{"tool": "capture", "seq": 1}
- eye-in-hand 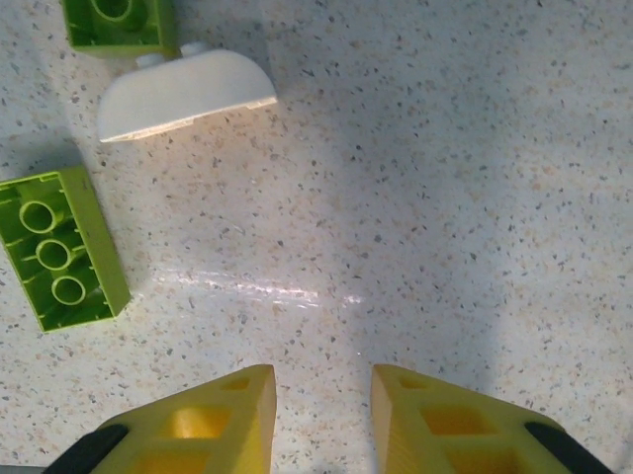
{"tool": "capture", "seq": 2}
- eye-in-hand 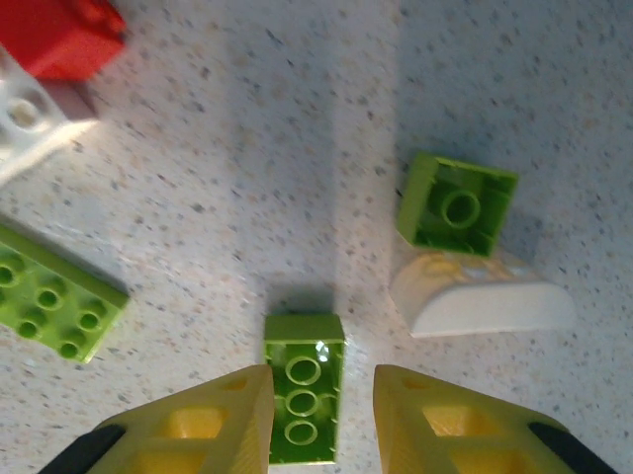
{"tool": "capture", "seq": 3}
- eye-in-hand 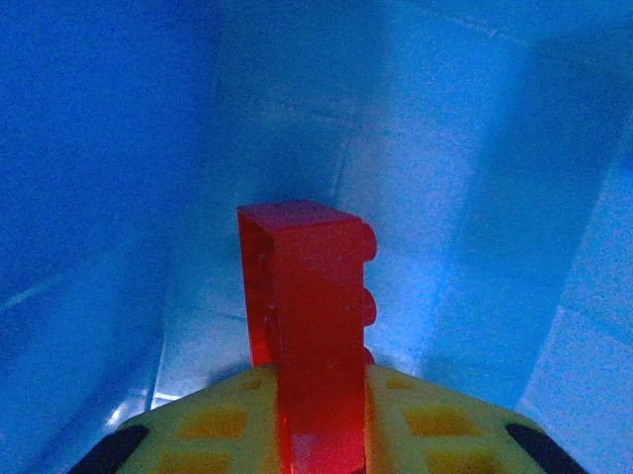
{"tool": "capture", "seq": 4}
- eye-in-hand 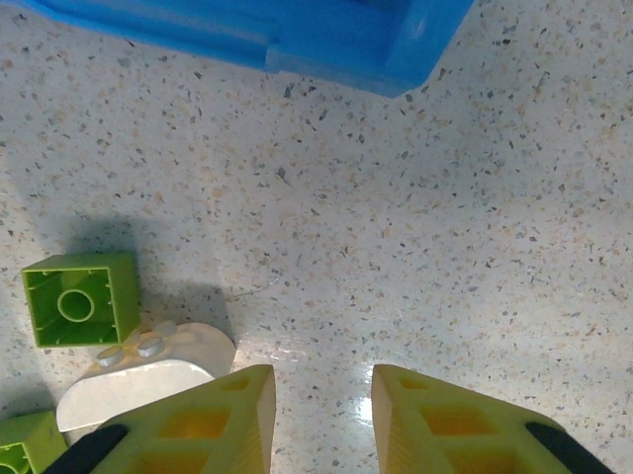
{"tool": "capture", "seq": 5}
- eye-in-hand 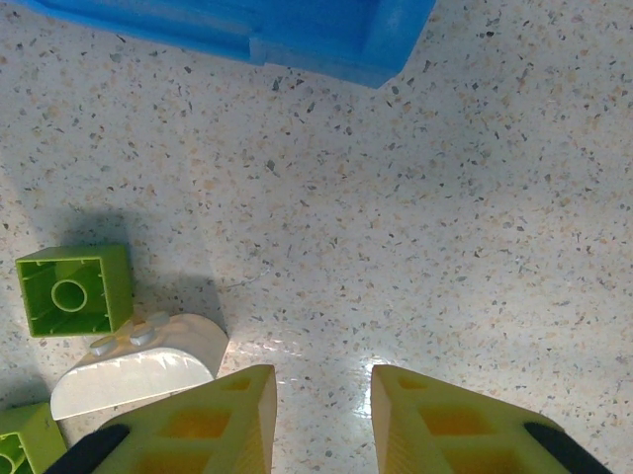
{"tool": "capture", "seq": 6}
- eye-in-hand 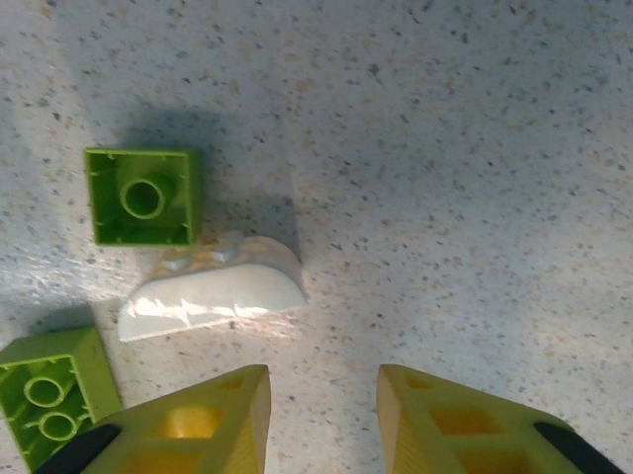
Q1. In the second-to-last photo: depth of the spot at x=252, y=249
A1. The spot at x=252, y=249 has a depth from the camera of 7 in.

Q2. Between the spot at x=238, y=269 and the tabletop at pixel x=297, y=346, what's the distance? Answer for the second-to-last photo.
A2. Between the spot at x=238, y=269 and the tabletop at pixel x=297, y=346, the distance is 2 in.

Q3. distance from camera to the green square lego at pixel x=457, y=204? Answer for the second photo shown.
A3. The camera sees the green square lego at pixel x=457, y=204 at a depth of 5 in.

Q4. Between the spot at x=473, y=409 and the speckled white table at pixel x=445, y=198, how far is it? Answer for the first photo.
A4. Between the speckled white table at pixel x=445, y=198 and the spot at x=473, y=409, the distance is 5 in.

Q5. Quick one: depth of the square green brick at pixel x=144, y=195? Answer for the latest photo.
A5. Measured from the camera, the square green brick at pixel x=144, y=195 is 5 in away.

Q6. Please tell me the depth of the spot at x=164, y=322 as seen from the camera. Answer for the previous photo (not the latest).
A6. The scene depth at the spot at x=164, y=322 is 6 in.

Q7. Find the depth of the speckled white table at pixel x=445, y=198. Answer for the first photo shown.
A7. The z-distance from the camera to the speckled white table at pixel x=445, y=198 is 7 in.

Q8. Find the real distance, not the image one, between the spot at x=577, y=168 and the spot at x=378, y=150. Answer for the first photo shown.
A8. In the real scene, the spot at x=577, y=168 and the spot at x=378, y=150 are separated by 4 in, point to point.

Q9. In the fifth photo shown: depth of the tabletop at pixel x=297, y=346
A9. In camera coordinates, the tabletop at pixel x=297, y=346 has a depth of 7 in.

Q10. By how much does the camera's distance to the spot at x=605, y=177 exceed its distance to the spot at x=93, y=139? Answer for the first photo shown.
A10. The camera's distance to the spot at x=605, y=177 is greater than its distance to the spot at x=93, y=139 by 1 in.

